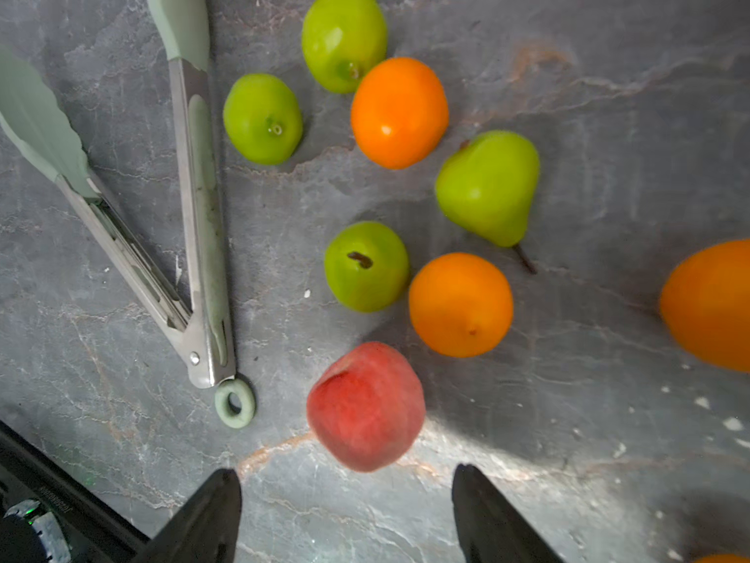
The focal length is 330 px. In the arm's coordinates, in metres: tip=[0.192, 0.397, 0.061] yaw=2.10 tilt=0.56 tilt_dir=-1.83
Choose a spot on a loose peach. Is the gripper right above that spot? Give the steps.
Loose peach: at (366, 405)
Going straight down, the gripper lands at: (365, 459)
Gap right in the image ~ 0.001 m
Gap up in the image ~ 0.017 m
Image right, in the arm's axes = (cos(yaw), sin(yaw)) = (cos(2.10), sin(2.10)) = (-0.505, 0.863)
Image up, in the arm's axes = (-sin(yaw), cos(yaw)) = (-0.863, -0.505)
Move = gap right * image right + gap up * image up = 0.001 * (-0.505, 0.863) + 0.017 * (-0.863, -0.505) = (-0.015, -0.008) m
New position = tip + move = (0.192, 0.397) + (-0.015, -0.008) = (0.177, 0.389) m
Distance to move = sqrt((-0.015)**2 + (-0.008)**2) = 0.017 m
Lined up (within 0.02 m)? 0.017 < 0.02, so yes
